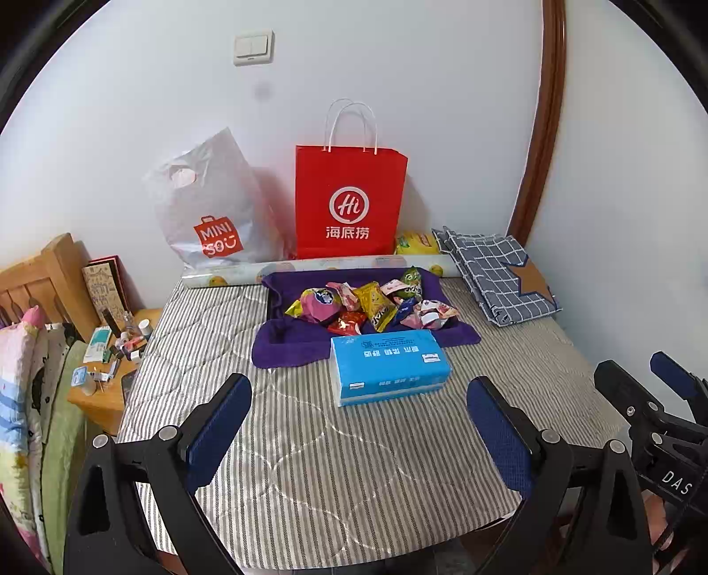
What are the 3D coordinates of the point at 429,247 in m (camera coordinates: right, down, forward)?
(0.184, -0.140, 0.688)

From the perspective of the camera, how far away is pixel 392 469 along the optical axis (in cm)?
28.6

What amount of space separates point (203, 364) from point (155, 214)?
336mm

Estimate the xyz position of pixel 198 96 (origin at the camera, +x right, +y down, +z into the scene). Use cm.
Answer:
(-36.1, -46.1, 40.1)

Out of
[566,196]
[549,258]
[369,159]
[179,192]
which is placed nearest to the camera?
[179,192]

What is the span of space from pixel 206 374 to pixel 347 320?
0.820 feet

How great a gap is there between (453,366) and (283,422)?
283mm

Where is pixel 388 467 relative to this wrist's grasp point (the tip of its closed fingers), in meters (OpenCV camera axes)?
(0.036, 0.168, 0.157)

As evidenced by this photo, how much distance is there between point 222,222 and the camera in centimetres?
47.6

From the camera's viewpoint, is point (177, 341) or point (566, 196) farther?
point (566, 196)

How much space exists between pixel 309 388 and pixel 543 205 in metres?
0.824

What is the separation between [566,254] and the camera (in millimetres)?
608

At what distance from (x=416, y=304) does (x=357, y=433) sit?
23.1 centimetres

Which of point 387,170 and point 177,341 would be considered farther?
point 387,170

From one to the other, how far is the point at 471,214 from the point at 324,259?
479 mm

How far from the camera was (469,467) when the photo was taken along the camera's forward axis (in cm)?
28.6

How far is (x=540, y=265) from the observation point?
0.717 metres

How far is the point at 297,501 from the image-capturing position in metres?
0.241

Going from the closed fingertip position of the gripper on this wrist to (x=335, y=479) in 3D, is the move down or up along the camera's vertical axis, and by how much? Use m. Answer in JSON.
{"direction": "down", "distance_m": 0.175}

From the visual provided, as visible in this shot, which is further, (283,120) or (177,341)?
(283,120)

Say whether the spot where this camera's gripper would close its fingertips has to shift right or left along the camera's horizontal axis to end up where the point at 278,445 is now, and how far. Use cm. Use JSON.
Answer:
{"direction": "left", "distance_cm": 10.0}

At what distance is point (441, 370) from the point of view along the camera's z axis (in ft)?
1.153

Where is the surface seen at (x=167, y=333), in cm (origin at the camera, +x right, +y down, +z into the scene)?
(-35.6, 6.0, 41.7)

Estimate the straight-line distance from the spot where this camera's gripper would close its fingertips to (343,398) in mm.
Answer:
226

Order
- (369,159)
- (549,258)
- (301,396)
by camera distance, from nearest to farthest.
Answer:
(301,396) → (369,159) → (549,258)

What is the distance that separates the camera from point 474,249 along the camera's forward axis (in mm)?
672

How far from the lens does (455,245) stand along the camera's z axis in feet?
2.014
